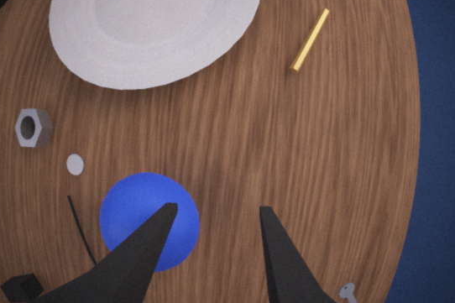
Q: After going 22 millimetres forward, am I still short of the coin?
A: yep
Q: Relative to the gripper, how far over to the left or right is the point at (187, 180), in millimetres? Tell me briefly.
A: From here, 30 millimetres left.
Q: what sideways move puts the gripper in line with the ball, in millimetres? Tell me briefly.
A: Should be 41 millimetres left.
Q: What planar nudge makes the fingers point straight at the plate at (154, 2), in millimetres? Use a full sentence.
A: Move 64 millimetres left and 135 millimetres up to align with the plate.
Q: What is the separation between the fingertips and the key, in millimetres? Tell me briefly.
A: Something like 208 millimetres.
